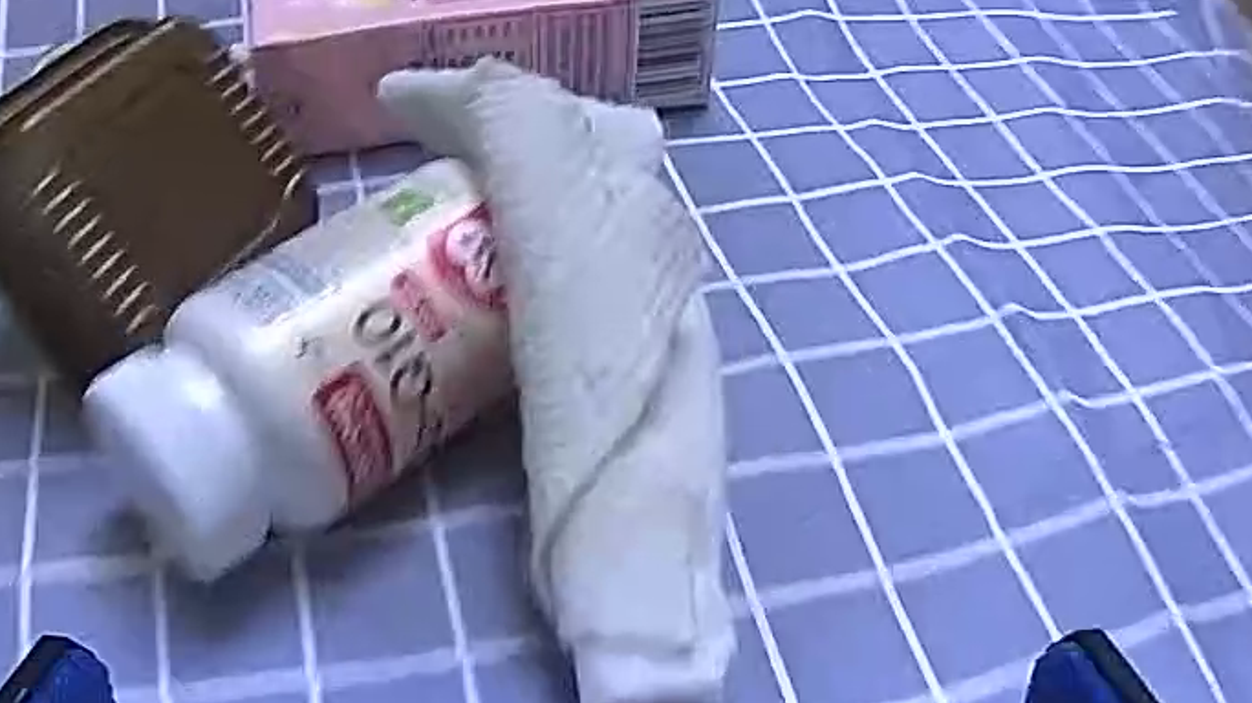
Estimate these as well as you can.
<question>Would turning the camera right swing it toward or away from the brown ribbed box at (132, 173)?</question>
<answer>away from</answer>
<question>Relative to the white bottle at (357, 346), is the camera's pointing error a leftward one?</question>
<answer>no</answer>
